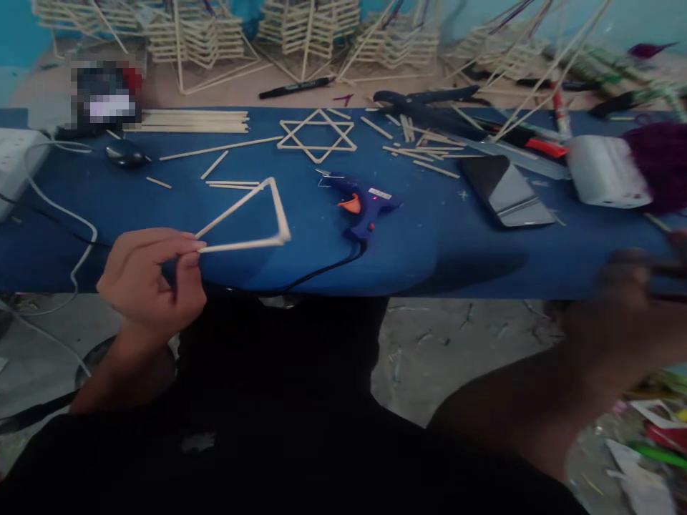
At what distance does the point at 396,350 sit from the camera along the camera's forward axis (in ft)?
3.87

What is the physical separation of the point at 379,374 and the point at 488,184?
1.05 metres

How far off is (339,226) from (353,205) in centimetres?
4.1

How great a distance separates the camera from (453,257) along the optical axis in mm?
360

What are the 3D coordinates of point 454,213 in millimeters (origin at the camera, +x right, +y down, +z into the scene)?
(140, -80, 385)

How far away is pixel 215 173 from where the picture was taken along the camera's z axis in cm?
28.9

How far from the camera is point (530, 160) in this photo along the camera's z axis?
47.3 cm

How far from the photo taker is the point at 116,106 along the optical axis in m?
0.28

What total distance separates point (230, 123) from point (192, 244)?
0.33 meters

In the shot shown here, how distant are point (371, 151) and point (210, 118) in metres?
0.26

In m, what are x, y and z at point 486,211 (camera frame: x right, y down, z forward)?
(0.183, -0.086, 0.406)

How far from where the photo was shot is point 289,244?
28.5 cm

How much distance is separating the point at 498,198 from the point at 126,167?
0.54 metres

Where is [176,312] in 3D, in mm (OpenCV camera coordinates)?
(-128, 59, 152)

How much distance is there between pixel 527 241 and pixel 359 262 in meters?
0.23

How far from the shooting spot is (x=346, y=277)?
1.072 feet

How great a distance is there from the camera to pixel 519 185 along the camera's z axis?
44.6cm

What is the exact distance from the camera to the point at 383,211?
339mm
